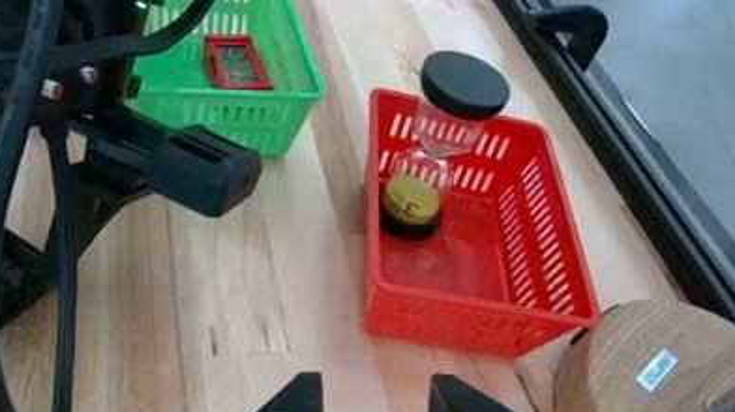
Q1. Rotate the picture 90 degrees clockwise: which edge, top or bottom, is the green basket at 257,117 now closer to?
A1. top

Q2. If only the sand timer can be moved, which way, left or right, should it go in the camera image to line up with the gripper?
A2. left

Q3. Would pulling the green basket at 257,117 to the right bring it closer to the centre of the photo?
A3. yes

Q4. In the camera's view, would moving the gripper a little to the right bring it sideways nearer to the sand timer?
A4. yes

